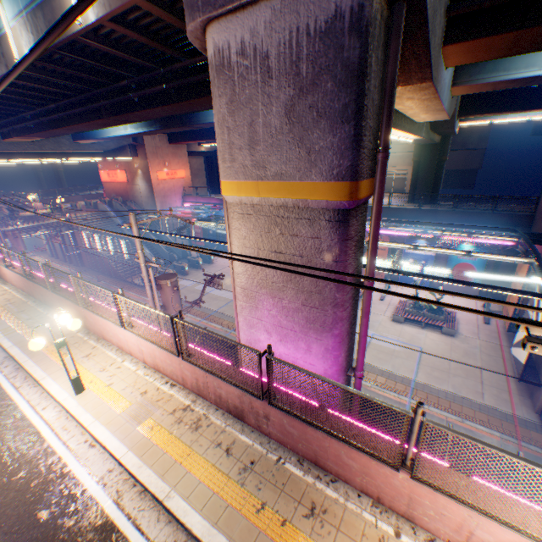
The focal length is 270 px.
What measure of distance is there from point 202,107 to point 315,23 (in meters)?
9.95

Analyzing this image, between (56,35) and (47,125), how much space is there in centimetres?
2345

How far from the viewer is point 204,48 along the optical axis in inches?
231

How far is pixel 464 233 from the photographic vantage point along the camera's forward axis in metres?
16.1

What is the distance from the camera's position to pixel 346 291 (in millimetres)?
5719

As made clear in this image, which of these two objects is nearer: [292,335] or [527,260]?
[292,335]

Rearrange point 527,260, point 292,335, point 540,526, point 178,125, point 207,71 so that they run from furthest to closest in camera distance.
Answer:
1. point 178,125
2. point 527,260
3. point 207,71
4. point 292,335
5. point 540,526

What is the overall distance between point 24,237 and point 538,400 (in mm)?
46241

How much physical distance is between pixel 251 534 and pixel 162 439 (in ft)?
8.56

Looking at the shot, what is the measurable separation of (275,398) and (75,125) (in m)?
19.7

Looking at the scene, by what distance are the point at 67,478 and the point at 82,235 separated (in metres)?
32.9

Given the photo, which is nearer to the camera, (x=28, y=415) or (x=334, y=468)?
(x=334, y=468)

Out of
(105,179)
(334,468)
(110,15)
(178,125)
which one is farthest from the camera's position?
(105,179)

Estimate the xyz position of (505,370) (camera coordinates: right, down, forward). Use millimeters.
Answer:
(13278, 5643, 15367)

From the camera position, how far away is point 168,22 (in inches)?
306

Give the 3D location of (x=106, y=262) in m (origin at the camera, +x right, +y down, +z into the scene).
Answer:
(-18.63, -1.01, 30.66)

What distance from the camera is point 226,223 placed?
23.4 feet

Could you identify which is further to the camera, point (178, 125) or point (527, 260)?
point (178, 125)

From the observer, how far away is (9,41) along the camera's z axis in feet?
34.7

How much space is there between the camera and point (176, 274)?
11531 mm

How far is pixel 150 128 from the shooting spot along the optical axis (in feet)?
67.5

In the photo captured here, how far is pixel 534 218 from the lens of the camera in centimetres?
1897

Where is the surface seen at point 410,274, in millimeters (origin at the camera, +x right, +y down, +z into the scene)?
(6197, 170, 12055)
